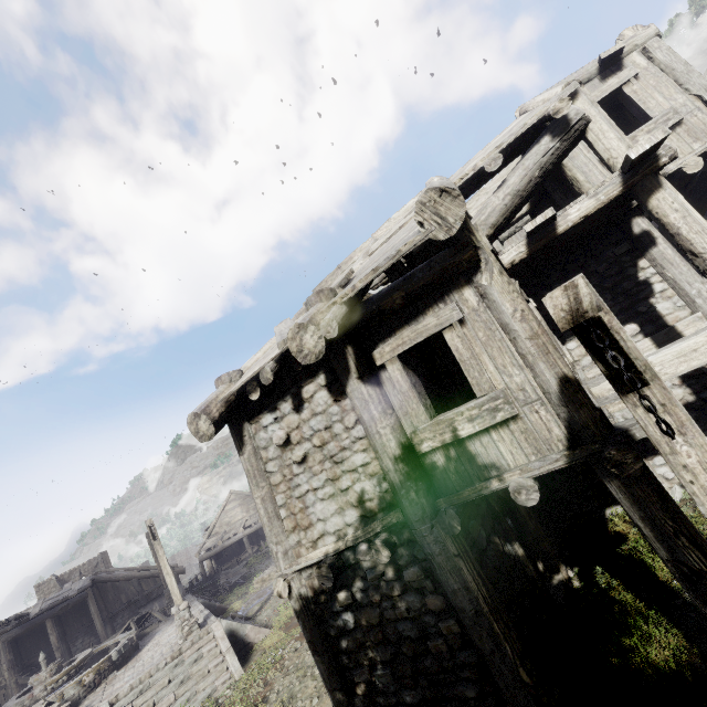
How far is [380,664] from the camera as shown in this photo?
194 inches

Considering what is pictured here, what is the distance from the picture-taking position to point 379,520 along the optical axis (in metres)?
4.82

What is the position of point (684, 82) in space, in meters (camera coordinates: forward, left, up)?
(6.79, -6.36, 5.21)

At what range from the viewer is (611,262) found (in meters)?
7.45

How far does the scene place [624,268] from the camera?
7340 mm

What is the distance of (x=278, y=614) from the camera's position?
1514 centimetres

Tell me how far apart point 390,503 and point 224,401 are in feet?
10.4

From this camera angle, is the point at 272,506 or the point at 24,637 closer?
the point at 272,506

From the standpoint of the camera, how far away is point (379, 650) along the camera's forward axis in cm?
493

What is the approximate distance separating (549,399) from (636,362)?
1485mm

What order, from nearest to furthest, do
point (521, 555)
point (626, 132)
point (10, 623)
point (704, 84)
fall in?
point (521, 555)
point (704, 84)
point (626, 132)
point (10, 623)

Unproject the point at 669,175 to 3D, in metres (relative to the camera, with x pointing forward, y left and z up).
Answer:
(7.11, -6.37, 3.59)

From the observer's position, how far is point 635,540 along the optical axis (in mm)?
6066

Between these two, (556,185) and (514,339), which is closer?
(514,339)

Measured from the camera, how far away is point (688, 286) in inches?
268

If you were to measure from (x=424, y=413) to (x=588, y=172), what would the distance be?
6703 mm

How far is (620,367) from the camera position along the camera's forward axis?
174 centimetres

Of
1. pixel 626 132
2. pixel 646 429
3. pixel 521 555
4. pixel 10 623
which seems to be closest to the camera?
pixel 646 429

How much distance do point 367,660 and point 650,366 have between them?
5302 millimetres

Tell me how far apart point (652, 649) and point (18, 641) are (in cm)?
3647

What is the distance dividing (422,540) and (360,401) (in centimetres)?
193

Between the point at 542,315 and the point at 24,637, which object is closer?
the point at 542,315

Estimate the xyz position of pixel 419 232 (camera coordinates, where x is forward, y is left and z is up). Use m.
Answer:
(4.12, -0.77, 1.41)
